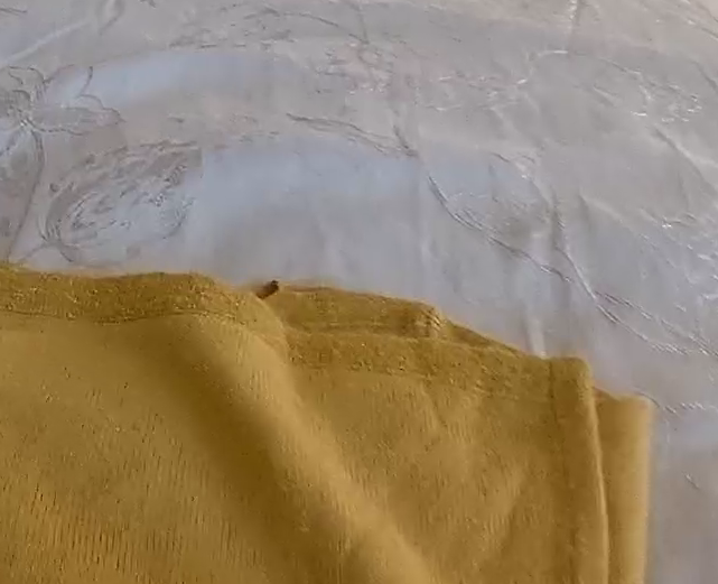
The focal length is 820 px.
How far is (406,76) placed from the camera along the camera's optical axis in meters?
0.351

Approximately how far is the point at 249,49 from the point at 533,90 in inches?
4.89

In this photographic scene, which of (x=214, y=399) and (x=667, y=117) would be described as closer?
(x=214, y=399)

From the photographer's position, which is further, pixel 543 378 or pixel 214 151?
pixel 214 151

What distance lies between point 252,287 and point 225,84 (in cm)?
11.1

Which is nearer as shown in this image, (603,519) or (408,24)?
(603,519)

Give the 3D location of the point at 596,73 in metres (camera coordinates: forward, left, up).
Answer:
(0.379, -0.114, 0.104)

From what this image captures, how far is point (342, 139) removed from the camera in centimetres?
30.9

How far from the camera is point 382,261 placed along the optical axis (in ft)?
0.897

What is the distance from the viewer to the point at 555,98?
356 mm

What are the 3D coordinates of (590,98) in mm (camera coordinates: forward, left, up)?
(362, -106, 88)

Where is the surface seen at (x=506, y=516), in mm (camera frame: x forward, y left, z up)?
(211, -40, -57)

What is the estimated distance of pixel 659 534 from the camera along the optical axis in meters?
0.220

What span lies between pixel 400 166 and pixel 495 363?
9.0 centimetres

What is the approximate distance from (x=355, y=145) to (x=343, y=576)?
0.546ft

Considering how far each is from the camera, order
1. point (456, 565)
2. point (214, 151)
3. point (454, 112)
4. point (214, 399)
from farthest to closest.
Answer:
point (454, 112), point (214, 151), point (214, 399), point (456, 565)

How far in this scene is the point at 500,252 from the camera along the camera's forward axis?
282 mm

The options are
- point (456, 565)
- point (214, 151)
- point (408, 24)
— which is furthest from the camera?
point (408, 24)

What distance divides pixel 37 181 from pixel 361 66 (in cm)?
14.6

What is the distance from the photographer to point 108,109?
0.313 meters

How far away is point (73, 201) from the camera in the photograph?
0.914 ft

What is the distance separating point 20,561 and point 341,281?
0.131m

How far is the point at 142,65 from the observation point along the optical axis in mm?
336
